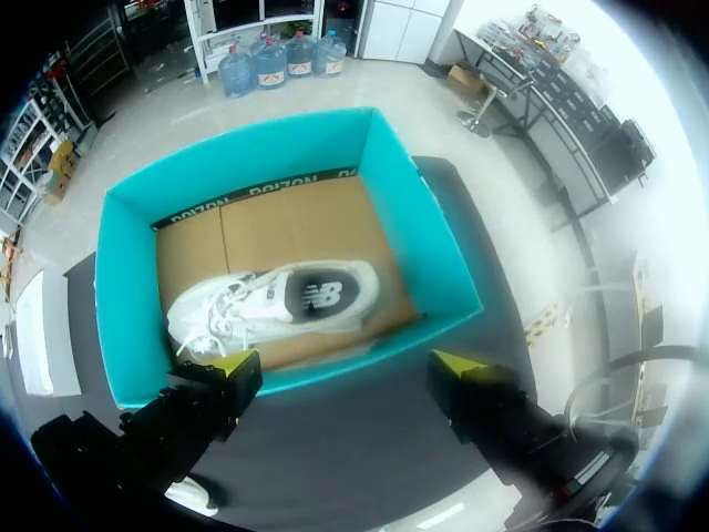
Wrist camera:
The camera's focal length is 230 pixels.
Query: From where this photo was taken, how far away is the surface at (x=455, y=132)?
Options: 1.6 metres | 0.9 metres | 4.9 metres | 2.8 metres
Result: 1.6 metres
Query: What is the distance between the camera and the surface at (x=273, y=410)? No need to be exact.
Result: 0.3 metres
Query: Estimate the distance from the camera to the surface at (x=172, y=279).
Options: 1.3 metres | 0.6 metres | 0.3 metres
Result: 0.3 metres
